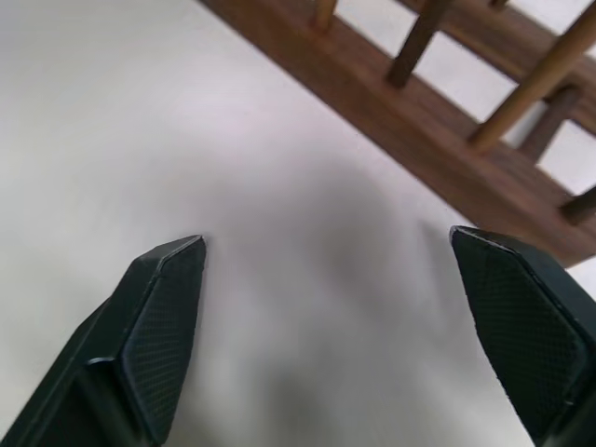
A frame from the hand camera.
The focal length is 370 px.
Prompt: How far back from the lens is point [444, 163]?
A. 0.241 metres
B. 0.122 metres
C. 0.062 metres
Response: B. 0.122 metres

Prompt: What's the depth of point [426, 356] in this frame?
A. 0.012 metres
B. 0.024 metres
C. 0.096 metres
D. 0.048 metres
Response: C. 0.096 metres

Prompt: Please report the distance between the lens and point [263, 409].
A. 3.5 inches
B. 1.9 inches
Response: A. 3.5 inches

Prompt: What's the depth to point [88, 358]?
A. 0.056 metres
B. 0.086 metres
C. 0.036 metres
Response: A. 0.056 metres

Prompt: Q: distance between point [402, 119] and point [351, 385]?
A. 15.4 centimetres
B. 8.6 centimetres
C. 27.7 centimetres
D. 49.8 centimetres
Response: B. 8.6 centimetres

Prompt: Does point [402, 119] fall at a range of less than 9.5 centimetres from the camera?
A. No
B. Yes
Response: A. No

